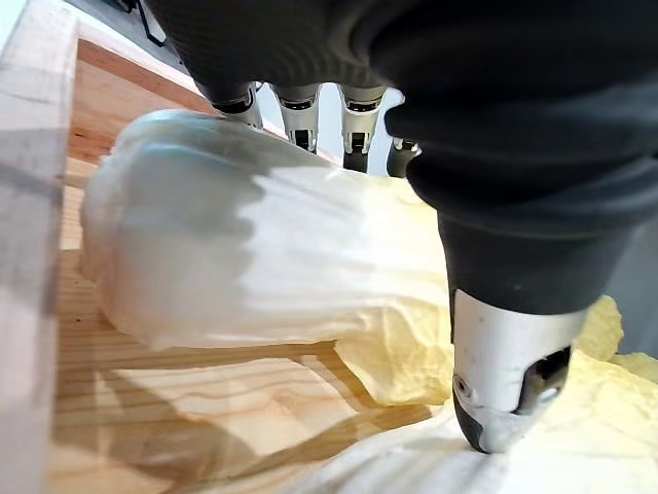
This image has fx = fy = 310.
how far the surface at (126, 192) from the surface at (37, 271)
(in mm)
38 mm.
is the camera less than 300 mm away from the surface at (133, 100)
Yes.
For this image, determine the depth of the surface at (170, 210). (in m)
0.107 m.
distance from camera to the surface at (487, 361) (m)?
0.078 m.
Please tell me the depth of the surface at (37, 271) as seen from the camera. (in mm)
76 mm.
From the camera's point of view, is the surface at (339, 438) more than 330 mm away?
No.
